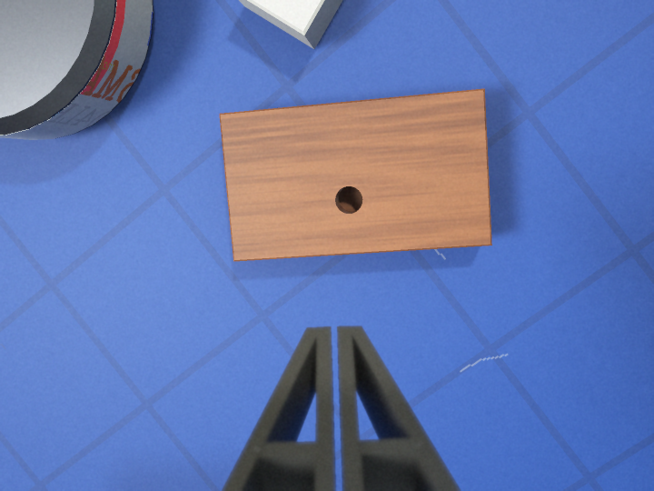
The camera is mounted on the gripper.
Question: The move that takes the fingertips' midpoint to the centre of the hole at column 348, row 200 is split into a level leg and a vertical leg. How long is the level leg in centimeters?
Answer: ~2 centimeters

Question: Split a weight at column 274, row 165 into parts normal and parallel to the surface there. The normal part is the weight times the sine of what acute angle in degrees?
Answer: ~90°

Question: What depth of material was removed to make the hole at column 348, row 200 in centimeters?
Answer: ~1 centimeter

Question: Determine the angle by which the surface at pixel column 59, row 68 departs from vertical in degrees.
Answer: ~90°

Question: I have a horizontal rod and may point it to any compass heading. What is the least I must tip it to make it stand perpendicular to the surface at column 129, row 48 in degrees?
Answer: ~0°

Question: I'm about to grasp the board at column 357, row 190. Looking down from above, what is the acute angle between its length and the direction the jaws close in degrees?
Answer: ~3°

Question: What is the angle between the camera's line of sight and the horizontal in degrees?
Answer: ~80°

